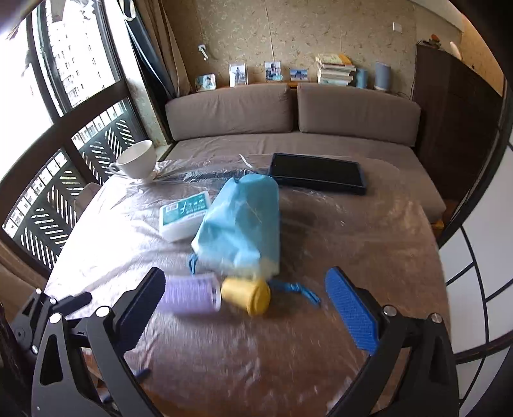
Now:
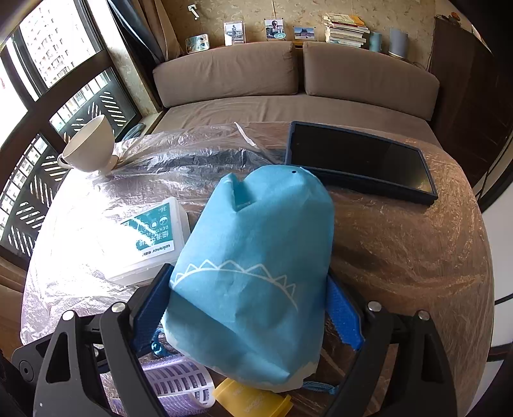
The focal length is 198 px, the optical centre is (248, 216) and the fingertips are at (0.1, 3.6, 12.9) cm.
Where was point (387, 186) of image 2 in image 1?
[331, 185]
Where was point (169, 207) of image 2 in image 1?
[204, 195]
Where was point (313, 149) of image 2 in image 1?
[284, 168]
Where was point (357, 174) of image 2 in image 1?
[310, 179]
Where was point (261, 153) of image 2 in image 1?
[255, 171]
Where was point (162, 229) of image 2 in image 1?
[200, 204]
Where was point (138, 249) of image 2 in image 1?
[186, 214]
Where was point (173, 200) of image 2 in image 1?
[206, 192]
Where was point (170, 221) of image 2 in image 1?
[205, 201]
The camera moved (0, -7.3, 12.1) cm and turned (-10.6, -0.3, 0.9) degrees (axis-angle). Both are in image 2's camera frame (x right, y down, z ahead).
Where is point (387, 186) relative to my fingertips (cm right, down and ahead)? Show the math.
Same point in image 1: (331, 185)
Lens distortion: too large to triangulate
Depth ≈ 13.8 cm
Right of the camera ≈ 11.9 cm
Down from the camera ≈ -2.6 cm
Offset = (right, down, depth) − fingertips = (11.9, -2.6, 13.8) − (0.1, 3.6, 12.9) = (11.8, -6.2, 0.9) cm
Is that point where the fingertips would close? no
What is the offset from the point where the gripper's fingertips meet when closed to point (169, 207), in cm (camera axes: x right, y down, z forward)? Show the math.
Same point in image 1: (204, 195)
Lens distortion: small
Without the rotation = (204, 195) rotated by (10.6, 0.3, -0.9) degrees = (203, 158)
Parallax in y = 158 − 207 = -49 px
Pixels from centre = 158 − 216 = -58 px
Depth = (focal length × move down − pixels from centre × move ahead) ÷ parallax = (198 × (-7.3) − (-58) × 12.1) ÷ (-49) = (-1445.4 − (-701.8)) ÷ (-49) = -743.6 ÷ (-49) = 15.2 cm
Right of the camera ≈ -6.4 cm
Down from the camera ≈ -0.8 cm
Offset = (right, down, depth) − fingertips = (-6.4, -0.8, 15.2) − (0.1, 3.6, 12.9) = (-6.5, -4.4, 2.3) cm
Is that point where the fingertips would close? no
